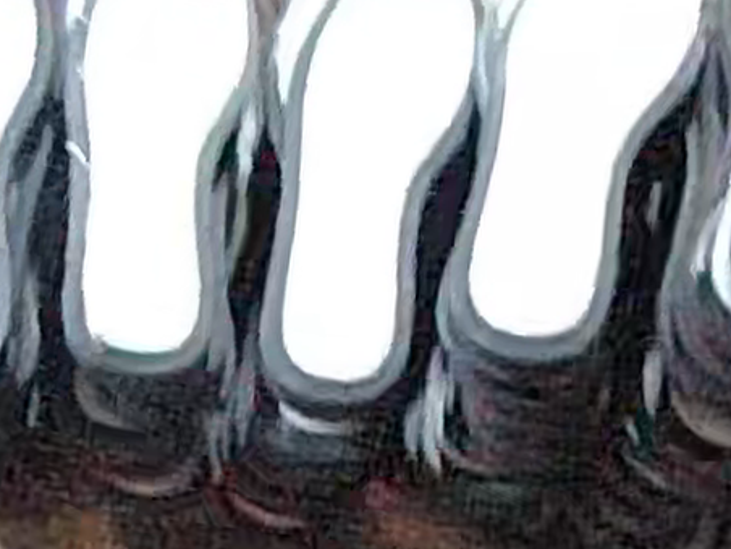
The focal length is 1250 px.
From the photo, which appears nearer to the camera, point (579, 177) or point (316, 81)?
point (579, 177)

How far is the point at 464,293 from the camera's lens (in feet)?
1.67

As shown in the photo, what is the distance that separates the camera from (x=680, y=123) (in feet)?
1.79

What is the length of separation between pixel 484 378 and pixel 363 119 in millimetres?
151

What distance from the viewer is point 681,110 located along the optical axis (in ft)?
1.79

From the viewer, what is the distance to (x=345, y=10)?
2.011 ft

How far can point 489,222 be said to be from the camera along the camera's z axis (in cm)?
52.1

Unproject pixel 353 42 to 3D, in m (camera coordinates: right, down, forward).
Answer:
(-0.006, -0.112, 0.609)

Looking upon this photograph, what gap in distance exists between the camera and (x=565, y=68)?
1.820 ft

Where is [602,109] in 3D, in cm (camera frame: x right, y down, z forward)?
(10.1, -7.0, 54.0)

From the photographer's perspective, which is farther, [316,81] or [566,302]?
[316,81]

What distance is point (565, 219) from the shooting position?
517mm

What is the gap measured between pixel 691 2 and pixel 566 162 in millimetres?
109

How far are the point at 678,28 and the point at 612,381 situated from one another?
0.16m

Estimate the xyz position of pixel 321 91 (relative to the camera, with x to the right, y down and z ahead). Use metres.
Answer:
(-0.021, -0.088, 0.604)

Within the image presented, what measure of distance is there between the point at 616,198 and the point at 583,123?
0.126 ft

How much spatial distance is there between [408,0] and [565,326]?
0.20 metres

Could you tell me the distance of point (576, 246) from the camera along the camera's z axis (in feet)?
1.68

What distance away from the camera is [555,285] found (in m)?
0.51

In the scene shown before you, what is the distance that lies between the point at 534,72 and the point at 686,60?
0.216 feet
